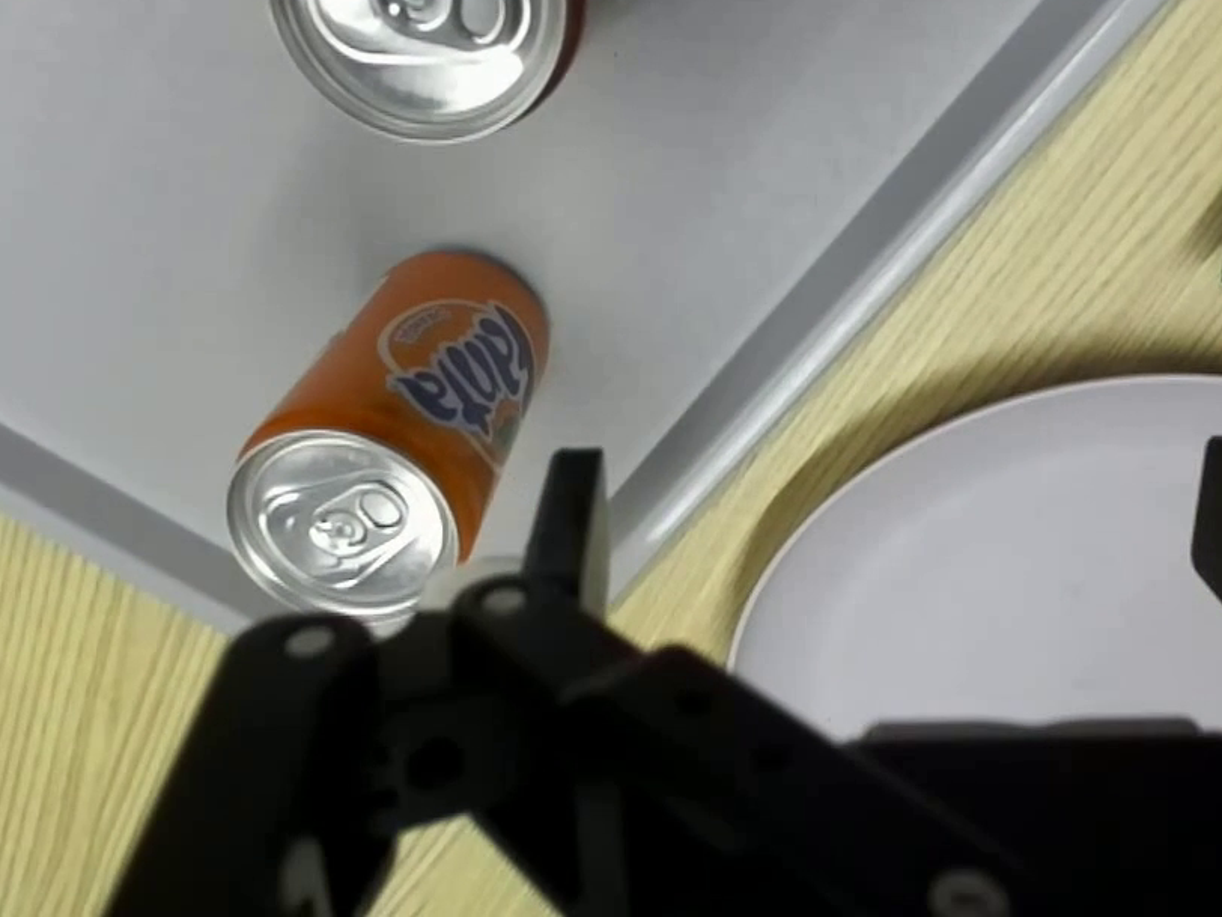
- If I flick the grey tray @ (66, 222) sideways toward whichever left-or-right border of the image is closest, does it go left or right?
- left
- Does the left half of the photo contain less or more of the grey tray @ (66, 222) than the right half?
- more
